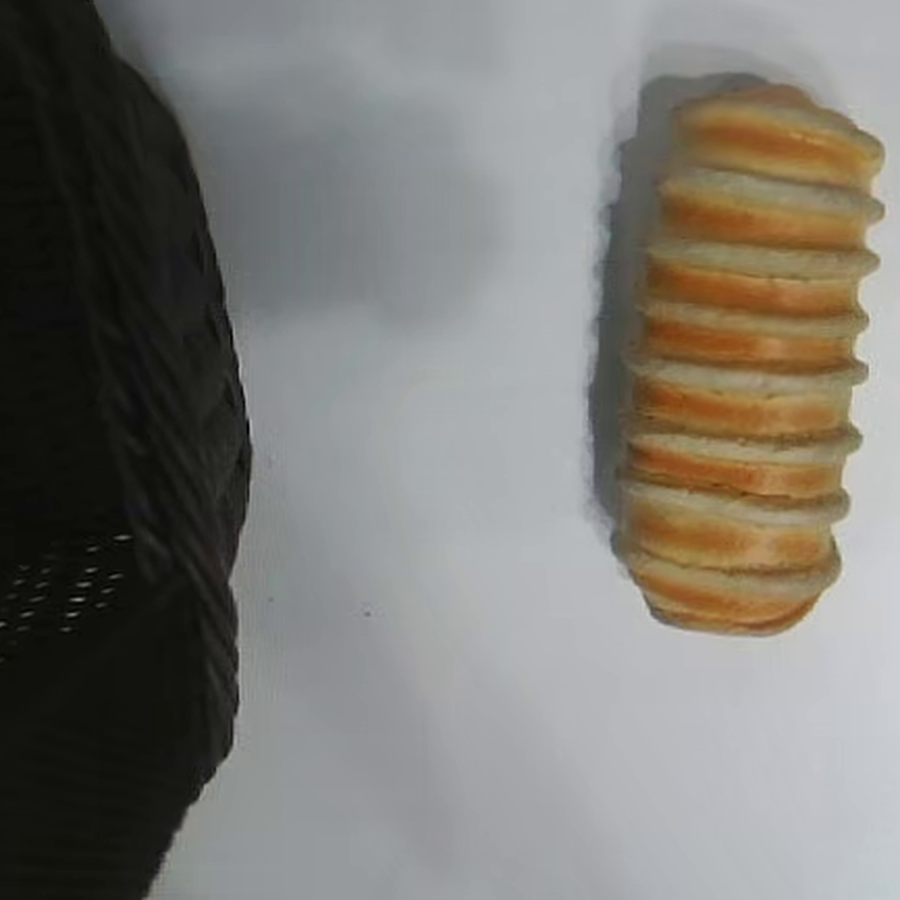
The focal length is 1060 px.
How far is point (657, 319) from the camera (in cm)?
26.8
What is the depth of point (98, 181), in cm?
19.1
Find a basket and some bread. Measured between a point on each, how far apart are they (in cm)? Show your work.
Basket: at (36, 425), depth ≈ 29.6 cm
Bread: at (747, 362), depth ≈ 25.7 cm
Gap in the image plane ≈ 19.0 cm
Depth gap = 29.6 − 25.7 = 3.9 cm
Total distance = √(gap in the image plane² + depth gap²) = √(19.0² + 3.9²) = 19.4 cm
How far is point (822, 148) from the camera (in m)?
0.253
